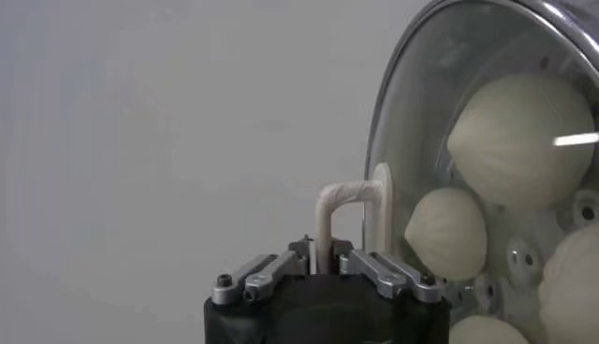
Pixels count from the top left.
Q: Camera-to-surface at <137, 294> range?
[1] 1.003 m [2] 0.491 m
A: 2
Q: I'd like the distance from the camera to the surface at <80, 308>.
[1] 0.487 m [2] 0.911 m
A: 1
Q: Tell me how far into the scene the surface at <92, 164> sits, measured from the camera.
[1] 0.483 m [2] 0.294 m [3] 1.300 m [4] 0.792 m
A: 1
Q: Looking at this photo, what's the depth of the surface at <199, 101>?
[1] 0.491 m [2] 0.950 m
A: 1
